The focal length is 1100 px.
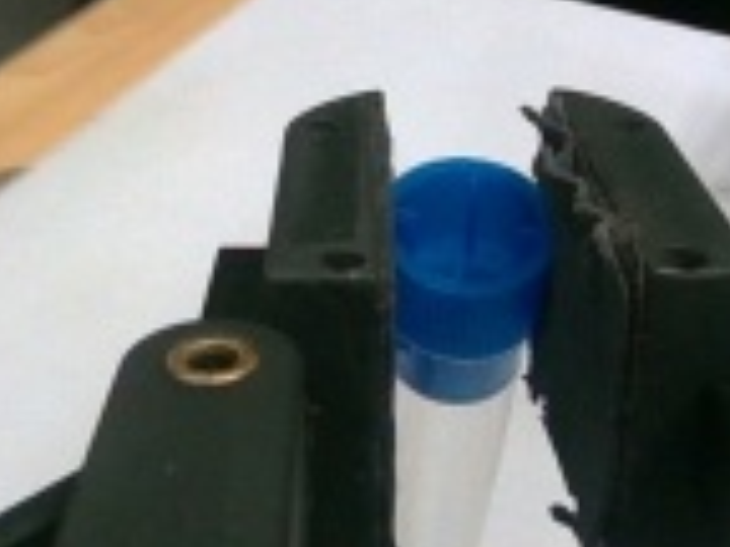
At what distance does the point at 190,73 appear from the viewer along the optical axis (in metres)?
0.528

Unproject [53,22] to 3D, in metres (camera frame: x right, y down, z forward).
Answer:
(-0.520, -0.420, 1.803)

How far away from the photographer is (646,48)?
1.757 ft

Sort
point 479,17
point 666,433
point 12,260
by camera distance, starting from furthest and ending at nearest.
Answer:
point 479,17 → point 12,260 → point 666,433

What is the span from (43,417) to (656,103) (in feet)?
0.987

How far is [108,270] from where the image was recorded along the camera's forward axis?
0.427m

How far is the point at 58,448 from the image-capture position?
365 millimetres

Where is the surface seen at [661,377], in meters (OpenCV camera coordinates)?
(0.020, 0.007, 0.076)

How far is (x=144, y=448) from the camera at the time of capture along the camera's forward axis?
6.3cm

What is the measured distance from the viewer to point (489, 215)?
4.00 inches

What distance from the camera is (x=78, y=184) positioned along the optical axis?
0.468m

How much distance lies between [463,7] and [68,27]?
220 millimetres

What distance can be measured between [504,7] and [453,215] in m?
0.491

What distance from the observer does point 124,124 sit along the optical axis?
1.637 ft

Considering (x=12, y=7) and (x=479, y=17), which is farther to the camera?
(x=12, y=7)

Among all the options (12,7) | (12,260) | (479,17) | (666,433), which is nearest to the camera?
(666,433)

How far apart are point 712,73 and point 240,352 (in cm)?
48.9

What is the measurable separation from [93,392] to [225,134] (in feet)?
0.503

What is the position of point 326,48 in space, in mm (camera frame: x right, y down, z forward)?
(-19, -113, 543)

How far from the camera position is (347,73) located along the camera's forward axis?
0.525 m

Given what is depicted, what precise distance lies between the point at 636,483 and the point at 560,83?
0.458m

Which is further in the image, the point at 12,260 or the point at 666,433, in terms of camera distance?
the point at 12,260
